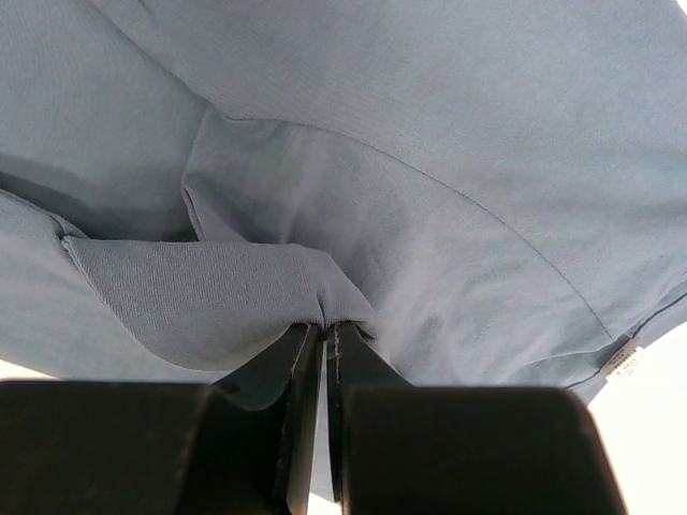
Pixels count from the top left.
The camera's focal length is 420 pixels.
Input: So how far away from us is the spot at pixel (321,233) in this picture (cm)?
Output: about 15.8 centimetres
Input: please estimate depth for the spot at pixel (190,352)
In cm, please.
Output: about 13.6 centimetres
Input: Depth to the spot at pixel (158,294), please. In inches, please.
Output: about 5.0 inches
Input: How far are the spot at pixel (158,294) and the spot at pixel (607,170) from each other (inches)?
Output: about 6.7 inches
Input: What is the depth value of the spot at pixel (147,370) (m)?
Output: about 0.175 metres
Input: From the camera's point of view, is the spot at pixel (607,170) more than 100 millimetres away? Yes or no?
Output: yes
